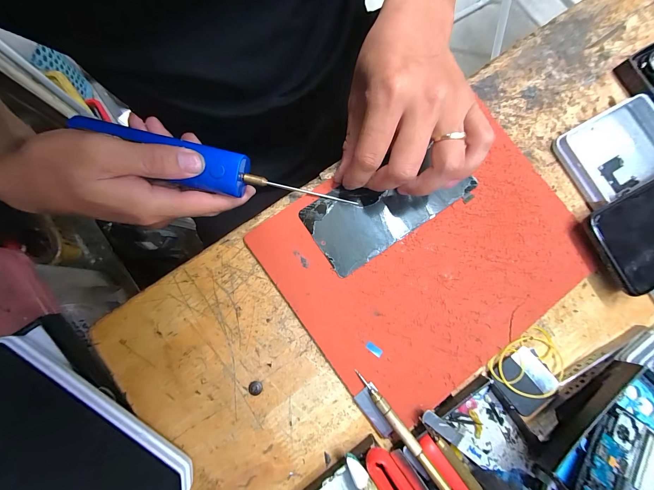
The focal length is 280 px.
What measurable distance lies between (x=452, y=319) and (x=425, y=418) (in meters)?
0.080

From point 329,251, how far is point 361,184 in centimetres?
6.2

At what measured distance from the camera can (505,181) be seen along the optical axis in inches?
10.07

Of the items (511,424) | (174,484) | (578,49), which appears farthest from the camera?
(578,49)

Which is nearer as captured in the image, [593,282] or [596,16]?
[593,282]

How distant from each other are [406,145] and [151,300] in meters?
0.231

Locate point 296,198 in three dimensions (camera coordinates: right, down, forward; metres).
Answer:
(-0.027, -0.041, 0.247)

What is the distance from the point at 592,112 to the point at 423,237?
0.726 feet

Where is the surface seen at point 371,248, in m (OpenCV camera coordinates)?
(0.039, 0.003, 0.239)

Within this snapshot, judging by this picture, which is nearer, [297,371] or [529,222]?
[297,371]

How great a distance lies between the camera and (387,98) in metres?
0.175

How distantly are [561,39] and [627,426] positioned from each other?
13.77 inches

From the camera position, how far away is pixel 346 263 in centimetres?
23.7

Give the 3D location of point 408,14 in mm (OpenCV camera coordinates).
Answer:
(58, -165, 198)

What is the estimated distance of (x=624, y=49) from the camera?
0.932ft

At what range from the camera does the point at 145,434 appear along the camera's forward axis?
0.196 m

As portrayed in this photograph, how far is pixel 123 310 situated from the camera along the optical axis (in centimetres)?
22.5

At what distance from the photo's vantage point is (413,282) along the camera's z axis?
0.238 m

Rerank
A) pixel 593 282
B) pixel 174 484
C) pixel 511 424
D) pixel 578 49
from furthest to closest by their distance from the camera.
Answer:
pixel 578 49, pixel 593 282, pixel 511 424, pixel 174 484

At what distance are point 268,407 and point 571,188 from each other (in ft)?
1.109

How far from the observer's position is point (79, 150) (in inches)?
6.93

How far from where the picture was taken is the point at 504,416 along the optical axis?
0.224 m

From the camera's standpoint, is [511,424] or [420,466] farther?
[511,424]
